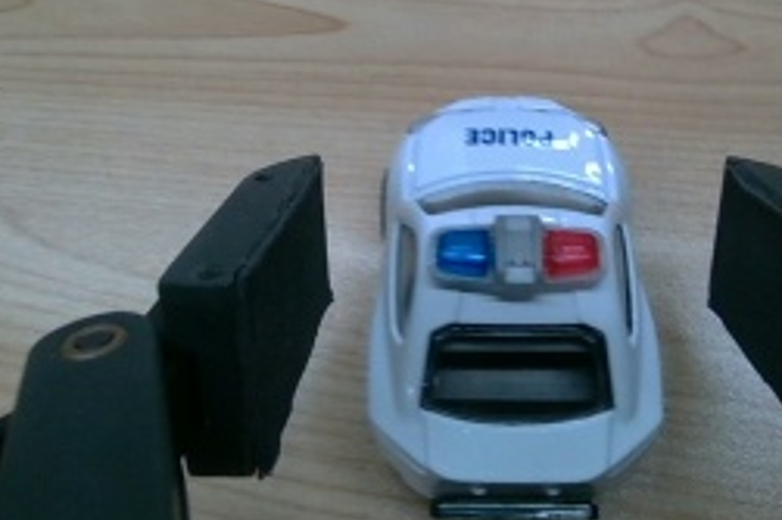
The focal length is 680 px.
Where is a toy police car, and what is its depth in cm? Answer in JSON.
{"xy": [512, 347], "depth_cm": 8.6}
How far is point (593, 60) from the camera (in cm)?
14.1
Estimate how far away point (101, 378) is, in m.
0.06
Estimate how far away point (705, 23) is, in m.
0.14
